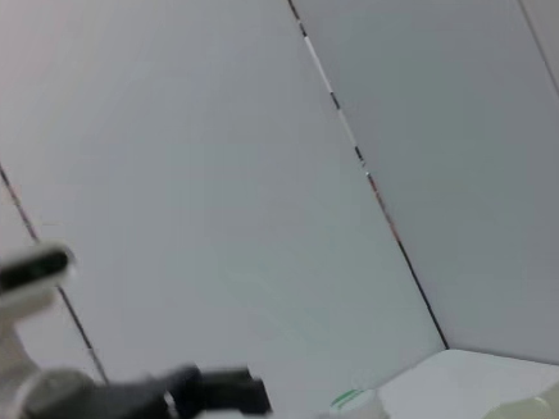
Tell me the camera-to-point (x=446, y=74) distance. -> 77.0 centimeters
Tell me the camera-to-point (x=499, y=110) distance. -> 72.0 centimeters
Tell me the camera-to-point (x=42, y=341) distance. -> 89.0 centimeters
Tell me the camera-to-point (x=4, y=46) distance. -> 89.2 centimeters
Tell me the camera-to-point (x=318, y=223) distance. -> 99.7 centimeters
